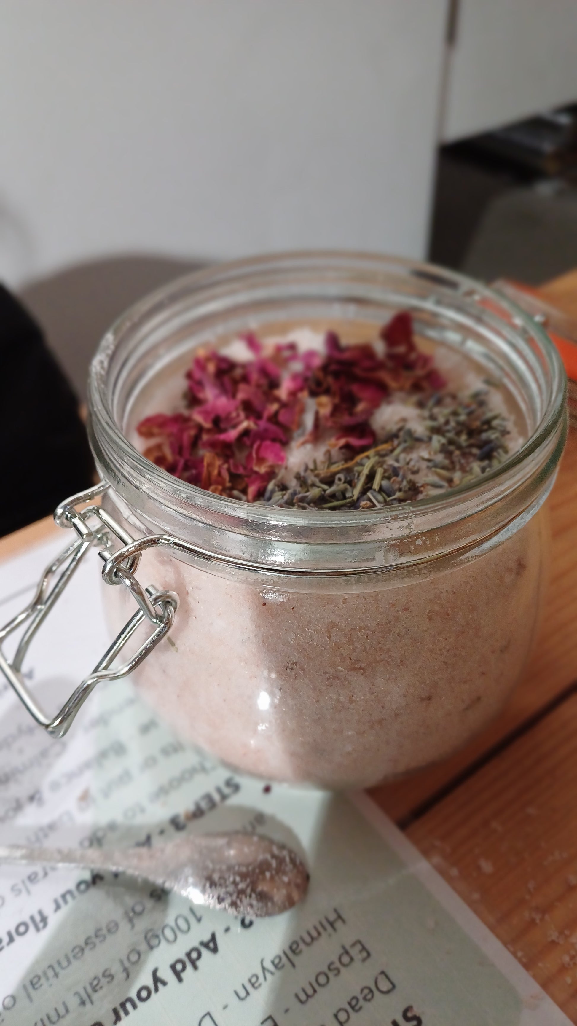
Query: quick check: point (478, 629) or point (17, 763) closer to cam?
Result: Point (478, 629) is nearer the lens.
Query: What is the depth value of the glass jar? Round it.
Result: 8in, roughly.
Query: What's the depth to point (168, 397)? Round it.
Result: Depth: 11in.
